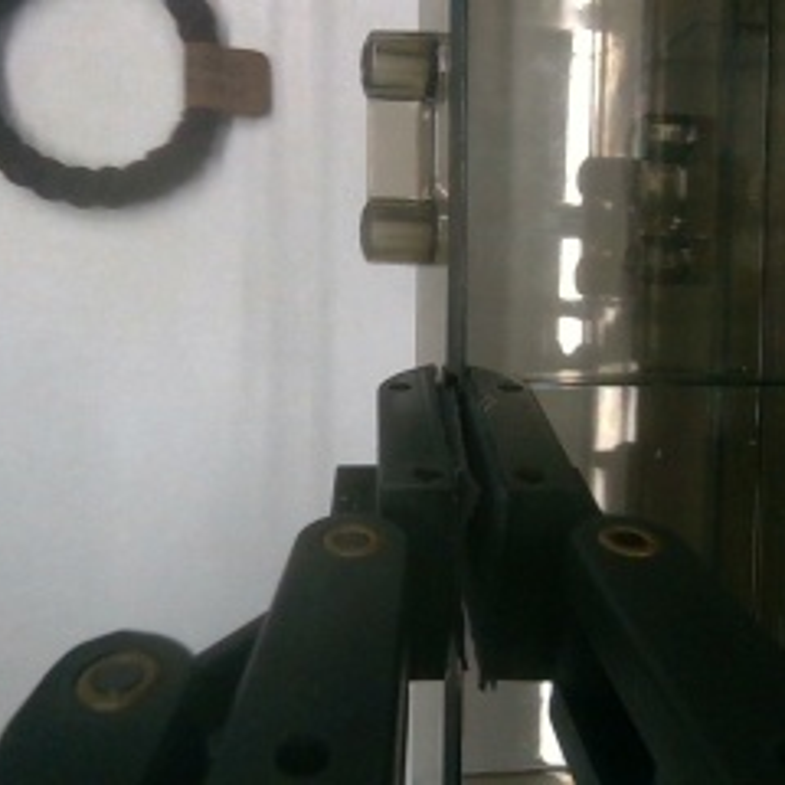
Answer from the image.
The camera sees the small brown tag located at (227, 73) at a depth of 15 cm.
